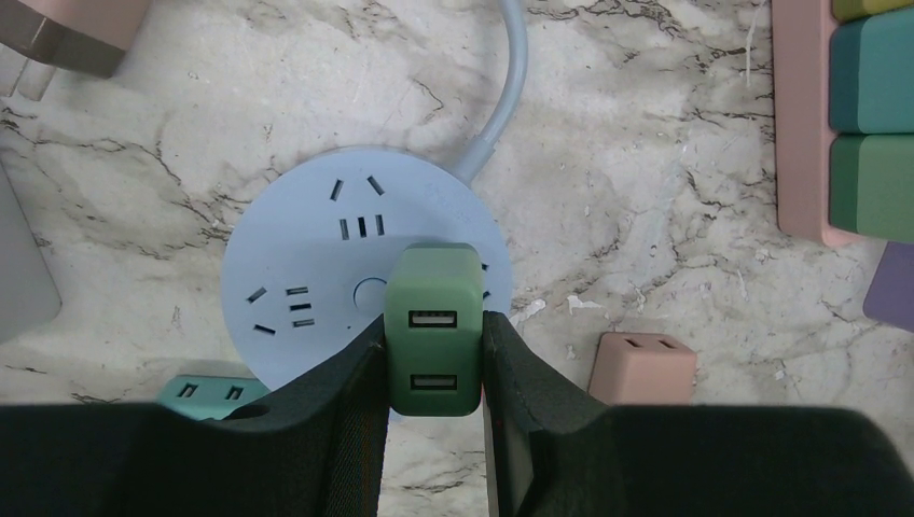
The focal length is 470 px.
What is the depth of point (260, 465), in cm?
3.1
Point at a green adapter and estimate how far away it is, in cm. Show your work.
Location: (432, 298)
Edges: (384, 328), (480, 330)
Size in pixels = sqrt((480 - 384)^2 + (330 - 328)^2) = 96 px
Real size: about 2.5 cm
Depth = focal length * real size / size in pixels = 470 * 2.5 / 96 = 12.2 cm
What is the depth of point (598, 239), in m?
0.216
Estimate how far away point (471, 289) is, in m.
0.121
